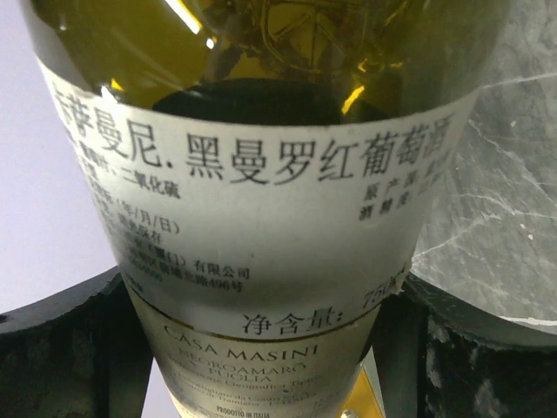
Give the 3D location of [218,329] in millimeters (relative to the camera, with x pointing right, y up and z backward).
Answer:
(-12, -25, -77)

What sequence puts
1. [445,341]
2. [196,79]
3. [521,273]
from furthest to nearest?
[521,273], [445,341], [196,79]

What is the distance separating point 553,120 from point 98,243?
563 millimetres

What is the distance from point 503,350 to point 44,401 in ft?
0.266

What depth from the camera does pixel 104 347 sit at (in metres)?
0.093

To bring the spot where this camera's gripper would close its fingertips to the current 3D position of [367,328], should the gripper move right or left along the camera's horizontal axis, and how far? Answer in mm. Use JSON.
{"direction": "right", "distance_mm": 26}

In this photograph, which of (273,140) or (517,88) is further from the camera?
(517,88)

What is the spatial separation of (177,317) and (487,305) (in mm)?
362

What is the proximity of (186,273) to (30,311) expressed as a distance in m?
0.045

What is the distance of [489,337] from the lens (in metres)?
0.067

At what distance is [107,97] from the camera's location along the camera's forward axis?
2.09 inches

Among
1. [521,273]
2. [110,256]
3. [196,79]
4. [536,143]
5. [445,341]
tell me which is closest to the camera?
[196,79]

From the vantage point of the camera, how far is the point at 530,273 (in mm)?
306

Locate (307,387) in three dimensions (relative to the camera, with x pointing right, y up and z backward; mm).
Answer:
(7, -46, -95)

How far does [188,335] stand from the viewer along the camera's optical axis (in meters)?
0.082

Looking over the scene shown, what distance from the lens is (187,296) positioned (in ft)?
0.239

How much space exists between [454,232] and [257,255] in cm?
37.4

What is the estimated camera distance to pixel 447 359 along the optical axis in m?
0.075

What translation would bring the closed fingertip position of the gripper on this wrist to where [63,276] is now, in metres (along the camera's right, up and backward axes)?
(-0.306, -0.079, -0.394)

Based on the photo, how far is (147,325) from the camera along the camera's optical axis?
9.6cm

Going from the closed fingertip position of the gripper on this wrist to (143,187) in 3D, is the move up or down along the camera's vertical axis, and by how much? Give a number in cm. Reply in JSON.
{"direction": "up", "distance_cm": 2.2}

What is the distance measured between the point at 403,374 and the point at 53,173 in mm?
592

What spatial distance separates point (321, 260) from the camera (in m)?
0.066

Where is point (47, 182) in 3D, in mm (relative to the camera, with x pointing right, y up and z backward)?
(-339, 39, -553)

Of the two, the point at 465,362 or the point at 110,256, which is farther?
the point at 110,256

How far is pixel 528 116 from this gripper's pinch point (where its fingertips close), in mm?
260

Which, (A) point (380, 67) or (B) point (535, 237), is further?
(B) point (535, 237)
